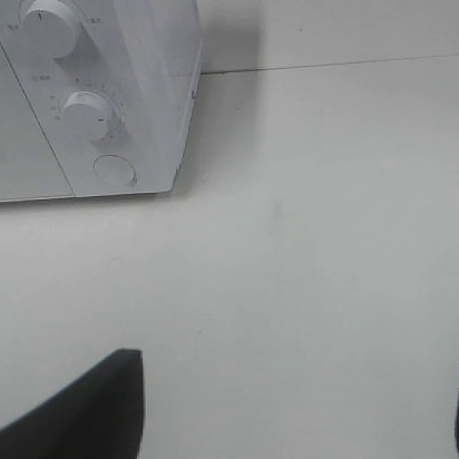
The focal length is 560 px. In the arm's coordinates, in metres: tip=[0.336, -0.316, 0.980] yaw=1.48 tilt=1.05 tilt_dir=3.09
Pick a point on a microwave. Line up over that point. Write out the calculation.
Microwave: pixel (62, 100)
Going straight down, the gripper lands: below the image
Error right in the image ≈ -0.202 m
Error up in the image ≈ 0.333 m
Image right, in the arm's axes = (cos(yaw), sin(yaw)) = (cos(1.48), sin(1.48)) = (0.091, 0.996)
Image up, in the arm's axes = (-sin(yaw), cos(yaw)) = (-0.996, 0.091)
Move = error right × image right + error up × image up = -0.202 × (0.091, 0.996) + 0.333 × (-0.996, 0.091) = (-0.350, -0.171) m
Goal = tip + move = (0.336, -0.316) + (-0.350, -0.171) = (-0.014, -0.487) m
Length of the move = √((-0.350)² + (-0.171)²) = 0.390 m
Lined up to begin with (within 0.02 m)? 0.390 ≥ 0.02, so no
